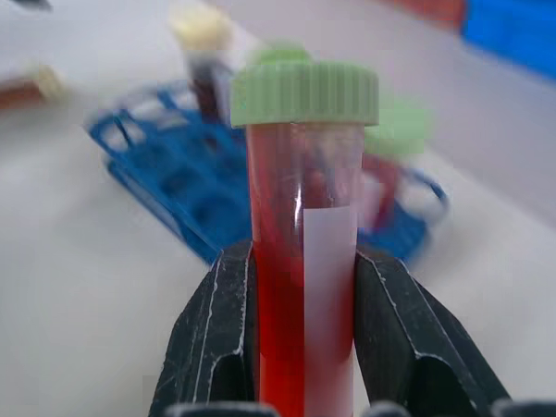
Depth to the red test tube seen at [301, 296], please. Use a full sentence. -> From the lens, the red test tube seen at [301, 296] is about 8.1 centimetres away.
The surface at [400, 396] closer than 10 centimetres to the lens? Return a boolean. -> True
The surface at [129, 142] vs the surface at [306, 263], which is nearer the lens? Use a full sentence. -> Depth-wise, of the surface at [129, 142] and the surface at [306, 263], the nearer is the surface at [306, 263].
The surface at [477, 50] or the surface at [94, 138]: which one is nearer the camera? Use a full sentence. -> In the depth comparison of the surface at [477, 50] and the surface at [94, 138], the closer one is the surface at [94, 138].
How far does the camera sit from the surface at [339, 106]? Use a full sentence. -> Relative to the camera, the surface at [339, 106] sits at a depth of 7.3 centimetres.
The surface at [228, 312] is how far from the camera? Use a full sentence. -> The surface at [228, 312] lies at roughly 6.4 centimetres from the camera.
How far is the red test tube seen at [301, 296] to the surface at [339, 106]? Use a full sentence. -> The segment joining the red test tube seen at [301, 296] and the surface at [339, 106] has a length of 4.1 centimetres.
